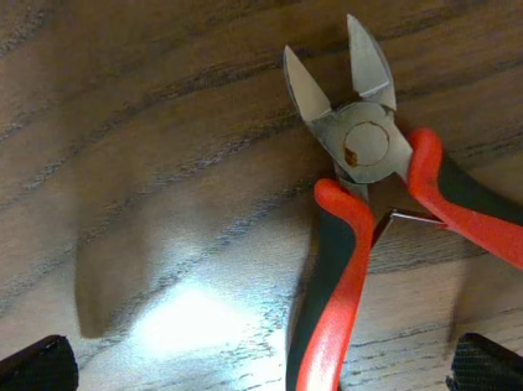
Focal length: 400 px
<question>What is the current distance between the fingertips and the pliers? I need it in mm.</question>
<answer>approx. 56 mm</answer>
